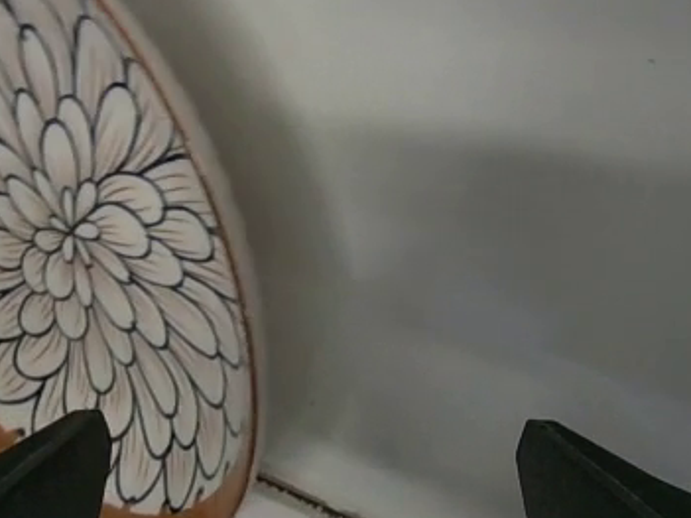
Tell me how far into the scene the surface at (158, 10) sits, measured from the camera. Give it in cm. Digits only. 19.2
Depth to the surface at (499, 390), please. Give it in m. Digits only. 0.176
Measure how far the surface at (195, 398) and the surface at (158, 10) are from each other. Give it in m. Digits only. 0.113
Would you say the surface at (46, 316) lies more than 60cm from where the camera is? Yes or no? no
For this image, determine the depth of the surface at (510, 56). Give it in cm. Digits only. 14.7
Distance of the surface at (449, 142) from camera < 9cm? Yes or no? no
